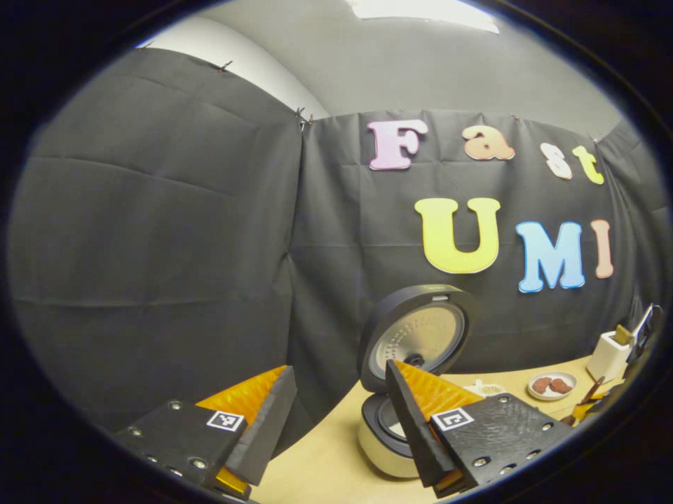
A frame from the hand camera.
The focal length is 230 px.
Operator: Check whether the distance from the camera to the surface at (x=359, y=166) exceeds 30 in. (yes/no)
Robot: yes
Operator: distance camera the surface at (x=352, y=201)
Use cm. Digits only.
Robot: 99.2
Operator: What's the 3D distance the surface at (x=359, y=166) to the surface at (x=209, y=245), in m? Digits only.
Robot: 0.780
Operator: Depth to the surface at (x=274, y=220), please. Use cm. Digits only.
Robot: 96.6
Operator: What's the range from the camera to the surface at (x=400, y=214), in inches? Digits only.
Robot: 35.5
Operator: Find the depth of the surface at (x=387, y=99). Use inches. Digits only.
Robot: 85.2
